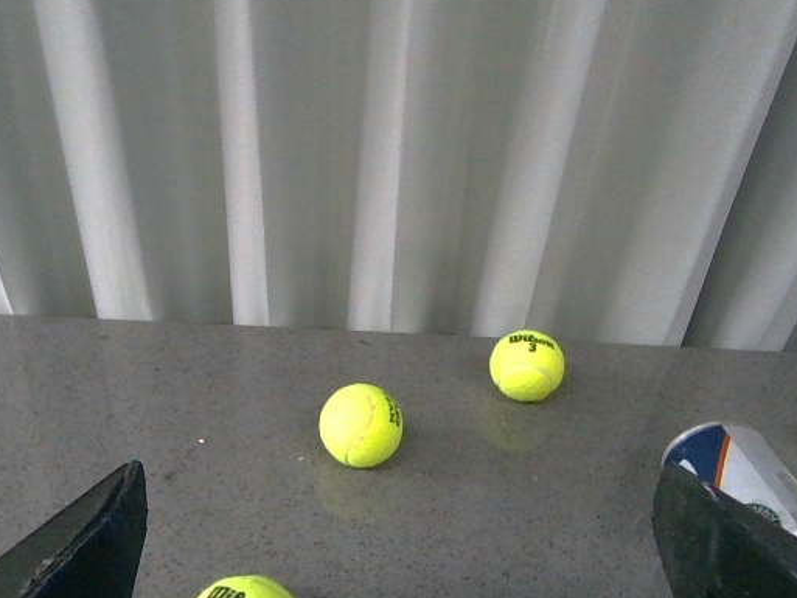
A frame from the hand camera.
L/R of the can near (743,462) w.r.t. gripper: right
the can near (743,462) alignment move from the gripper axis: right 23.6 cm, then down 17.1 cm
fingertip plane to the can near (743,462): 21.3 cm
